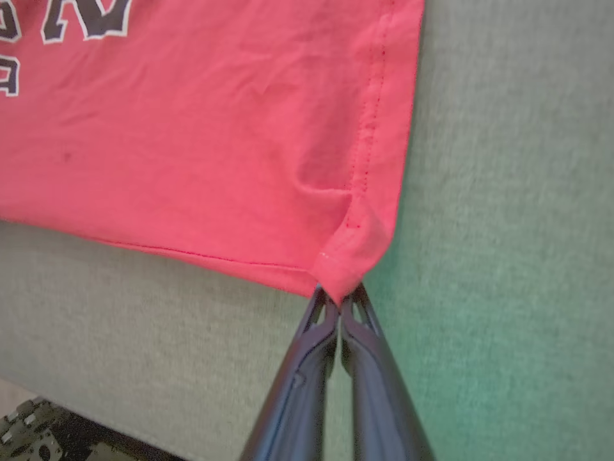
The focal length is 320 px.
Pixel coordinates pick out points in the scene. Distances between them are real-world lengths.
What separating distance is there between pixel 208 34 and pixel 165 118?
4.8 centimetres

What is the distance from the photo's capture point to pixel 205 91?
0.17 metres

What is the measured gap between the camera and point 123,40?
0.601 feet

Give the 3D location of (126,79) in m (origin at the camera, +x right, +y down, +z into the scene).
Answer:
(-0.100, -0.083, 0.179)

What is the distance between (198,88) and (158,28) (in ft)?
0.15

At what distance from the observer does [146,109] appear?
17.4 cm

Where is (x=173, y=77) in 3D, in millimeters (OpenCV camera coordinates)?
(-71, -82, 173)

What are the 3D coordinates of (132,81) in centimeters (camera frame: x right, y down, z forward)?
(-9.5, -8.2, 17.8)

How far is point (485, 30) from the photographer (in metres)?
0.12

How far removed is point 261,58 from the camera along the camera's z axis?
15.0 centimetres

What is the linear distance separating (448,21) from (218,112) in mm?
114

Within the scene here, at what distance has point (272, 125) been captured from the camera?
0.15 m

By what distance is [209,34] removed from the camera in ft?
0.54

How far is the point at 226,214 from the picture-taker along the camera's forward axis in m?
0.15

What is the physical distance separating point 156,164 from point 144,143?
0.049 ft

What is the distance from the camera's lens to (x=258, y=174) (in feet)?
0.49
